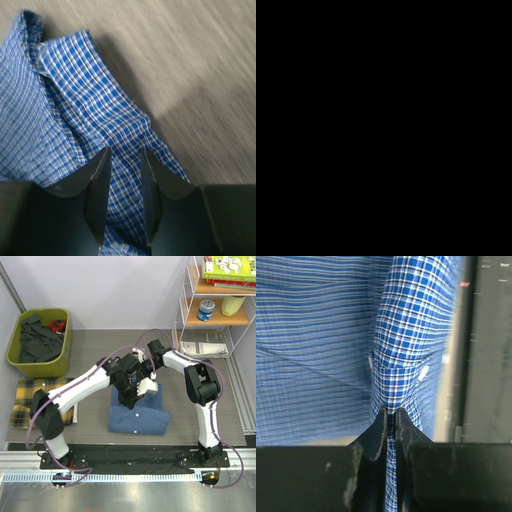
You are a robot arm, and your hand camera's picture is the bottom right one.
How far off is the blue cloth near [403, 336] from whoever took this picture? I need it in meters. A rough figure will do. Answer in a sentence. -> From the lens, the blue cloth near [403, 336] is about 0.15m away.
Tell me the distance from the camera to point [463, 397]. I need it in meters. A rough figure will do. Tell me briefly. -> Along the camera's viewing axis, point [463, 397] is 0.32m out.
Give me the range from the camera to point [390, 305]. I need it in meters. A rough figure will do. Tell me briefly. -> Point [390, 305] sits 0.15m from the camera.
How much distance separates the camera from point [439, 291]? I need it in meters. A rough figure will do. Tell me briefly. -> From the viewpoint of this photo, point [439, 291] is 0.16m away.
How far away does point [276, 326] sit from the point where this was shot? I need it in meters. A rough figure will do. Tell me briefly. -> The depth of point [276, 326] is 0.23m.
Where along the depth axis is point [406, 317], counting from the camera? I need it in meters. A rough figure will do. Tell me briefly. -> In camera coordinates, point [406, 317] has a depth of 0.15m.
Point [439, 291] and the blue cloth near [403, 336]: distance? I need it in meters. A rough figure will do. Answer in a sentence. -> The Euclidean distance from point [439, 291] to the blue cloth near [403, 336] measures 0.05m.
Tell me the distance from the viewpoint to point [363, 391]. I need it in meters. A rough figure will do. Tell me briefly. -> Along the camera's viewing axis, point [363, 391] is 0.28m out.
